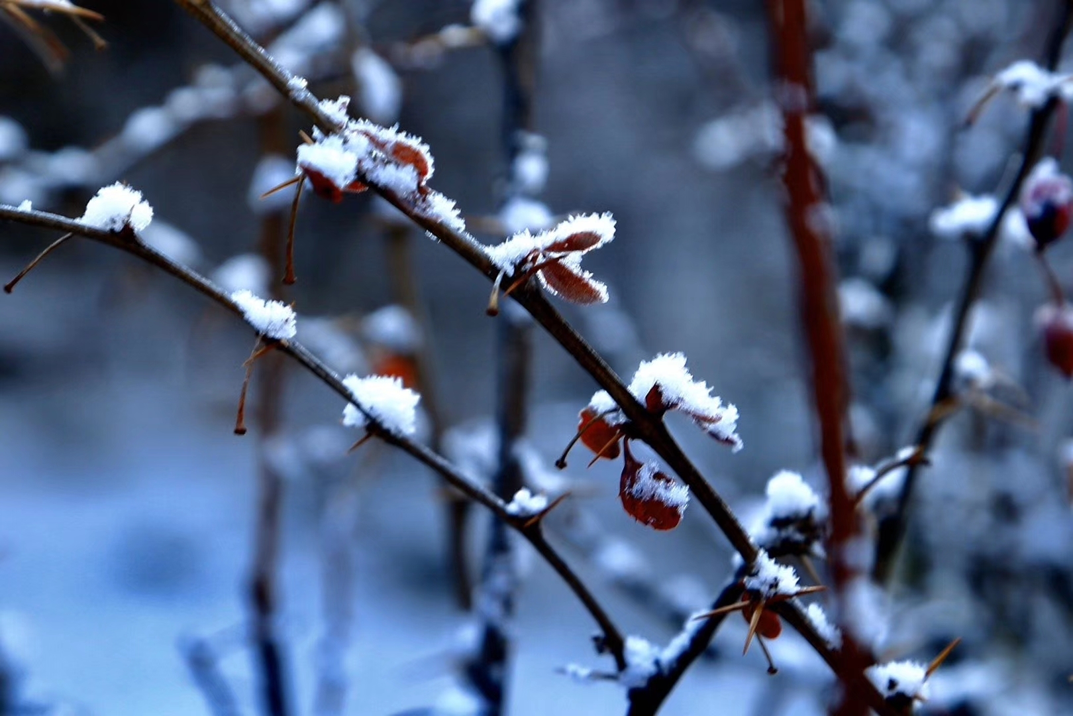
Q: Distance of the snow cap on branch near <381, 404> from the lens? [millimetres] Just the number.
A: 202
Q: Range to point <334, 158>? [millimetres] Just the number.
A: 173
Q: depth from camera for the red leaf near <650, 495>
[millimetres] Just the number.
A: 189
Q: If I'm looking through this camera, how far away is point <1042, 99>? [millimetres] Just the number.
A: 247
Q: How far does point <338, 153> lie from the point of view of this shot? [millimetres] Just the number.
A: 175
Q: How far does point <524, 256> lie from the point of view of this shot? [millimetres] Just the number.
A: 182
